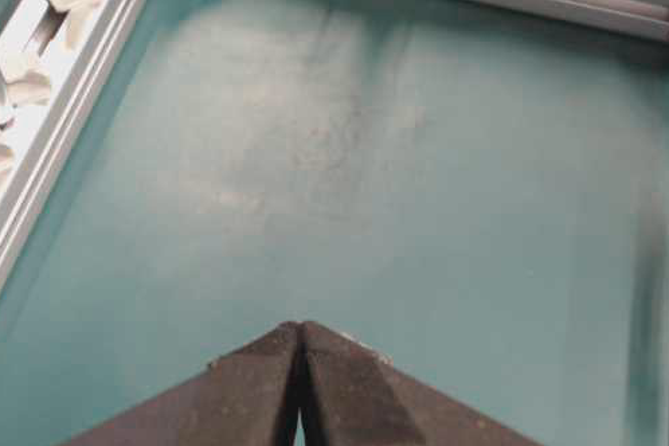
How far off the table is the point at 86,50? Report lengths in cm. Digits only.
2.4

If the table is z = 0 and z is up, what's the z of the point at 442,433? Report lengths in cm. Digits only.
17.1

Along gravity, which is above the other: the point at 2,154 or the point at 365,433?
point at 365,433

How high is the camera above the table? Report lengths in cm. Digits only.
24.0

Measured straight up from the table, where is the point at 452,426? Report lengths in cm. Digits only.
16.9

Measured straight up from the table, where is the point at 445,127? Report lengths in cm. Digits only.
0.0

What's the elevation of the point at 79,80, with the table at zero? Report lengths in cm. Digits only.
1.9

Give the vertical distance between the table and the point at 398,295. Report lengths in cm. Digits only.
0.0

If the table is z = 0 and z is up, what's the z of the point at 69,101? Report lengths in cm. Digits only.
1.8

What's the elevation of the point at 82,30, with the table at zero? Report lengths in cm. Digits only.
2.8

